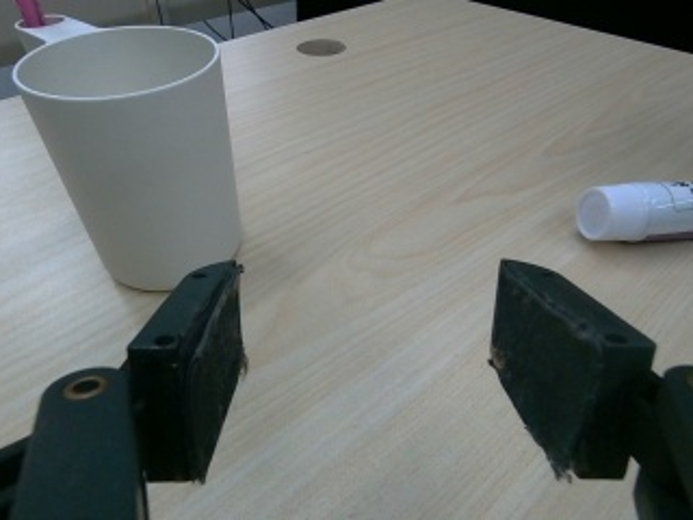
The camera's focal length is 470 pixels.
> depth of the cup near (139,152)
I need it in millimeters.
166 mm
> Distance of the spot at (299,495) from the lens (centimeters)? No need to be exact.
15 cm
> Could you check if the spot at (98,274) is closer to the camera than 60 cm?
Yes
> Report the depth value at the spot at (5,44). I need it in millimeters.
1237 mm
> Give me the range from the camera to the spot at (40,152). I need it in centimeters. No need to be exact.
31 cm
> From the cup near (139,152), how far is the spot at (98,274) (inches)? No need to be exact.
4 in
